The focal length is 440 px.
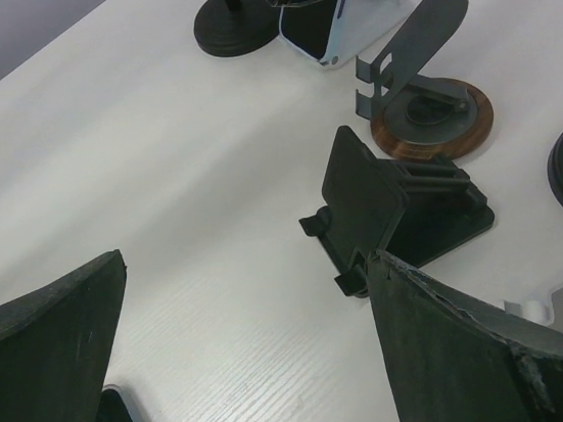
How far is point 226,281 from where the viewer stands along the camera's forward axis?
1.140 ft

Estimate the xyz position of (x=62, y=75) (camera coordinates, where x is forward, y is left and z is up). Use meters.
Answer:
(0.548, 0.283, 0.176)

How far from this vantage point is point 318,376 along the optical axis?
0.30m

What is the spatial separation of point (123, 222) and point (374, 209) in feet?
0.81

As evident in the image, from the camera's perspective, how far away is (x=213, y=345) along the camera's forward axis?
1.062ft

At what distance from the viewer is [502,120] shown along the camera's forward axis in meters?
0.36

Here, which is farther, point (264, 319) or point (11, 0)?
point (11, 0)

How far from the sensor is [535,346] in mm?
72

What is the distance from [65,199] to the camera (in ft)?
1.43

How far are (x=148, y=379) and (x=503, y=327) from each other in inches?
11.57

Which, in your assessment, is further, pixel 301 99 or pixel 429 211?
pixel 301 99

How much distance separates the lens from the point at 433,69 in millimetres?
407

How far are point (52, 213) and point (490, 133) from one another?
1.340 feet

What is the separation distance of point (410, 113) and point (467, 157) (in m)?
0.06

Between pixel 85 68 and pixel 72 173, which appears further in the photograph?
pixel 85 68

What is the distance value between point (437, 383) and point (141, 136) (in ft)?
1.37

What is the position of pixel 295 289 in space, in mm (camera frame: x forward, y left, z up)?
(331, -10, -59)

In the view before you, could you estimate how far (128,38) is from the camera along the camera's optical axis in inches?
21.78

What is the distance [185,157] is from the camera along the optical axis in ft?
1.39

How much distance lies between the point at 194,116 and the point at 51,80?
0.24 m

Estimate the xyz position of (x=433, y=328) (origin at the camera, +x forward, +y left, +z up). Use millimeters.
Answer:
(98, -33, -26)

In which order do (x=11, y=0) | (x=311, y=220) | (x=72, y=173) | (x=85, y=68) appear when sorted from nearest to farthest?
1. (x=311, y=220)
2. (x=72, y=173)
3. (x=85, y=68)
4. (x=11, y=0)

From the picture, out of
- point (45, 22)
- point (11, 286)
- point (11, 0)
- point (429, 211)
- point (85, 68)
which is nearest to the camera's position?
point (429, 211)
